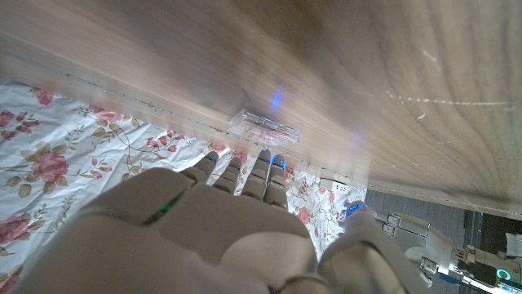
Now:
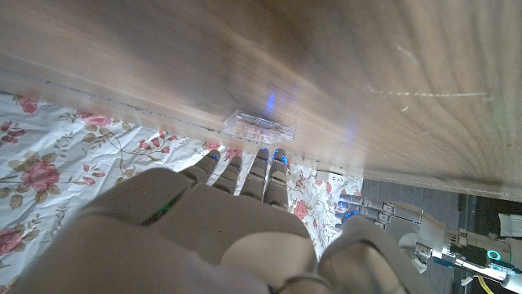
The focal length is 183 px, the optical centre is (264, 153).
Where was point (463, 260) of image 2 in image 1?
[471, 277]
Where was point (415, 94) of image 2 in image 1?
[435, 101]
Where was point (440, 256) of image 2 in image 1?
[446, 272]
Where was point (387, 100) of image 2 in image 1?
[404, 106]
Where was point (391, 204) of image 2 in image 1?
[396, 216]
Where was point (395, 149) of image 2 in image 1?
[406, 158]
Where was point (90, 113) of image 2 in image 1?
[101, 108]
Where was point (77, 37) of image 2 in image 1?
[105, 30]
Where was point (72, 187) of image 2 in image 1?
[79, 180]
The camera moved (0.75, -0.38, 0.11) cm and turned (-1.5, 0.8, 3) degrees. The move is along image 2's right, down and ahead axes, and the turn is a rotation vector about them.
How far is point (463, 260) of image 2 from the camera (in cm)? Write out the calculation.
Same point in image 1: (471, 277)
Lens distortion: small, but non-square pixels can throw off triangulation
Depth by eye ≈ 30.8 cm
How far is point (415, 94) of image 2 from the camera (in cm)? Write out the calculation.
Same point in image 1: (435, 101)
Lens distortion: small
Without the rotation = (435, 101) rotated by (1.5, -0.8, -3) degrees = (429, 88)
Parallax in x = 429 - 415 = 14 px
Pixels from centre = 429 - 264 = 165 px
Depth = (focal length × move right - pixels from centre × move ahead) / parallax = (183 × 0.75 - 165 × 0.11) / 14 = (137.25 - 18.15) / 14 = 119.1 / 14 = 8.5 cm
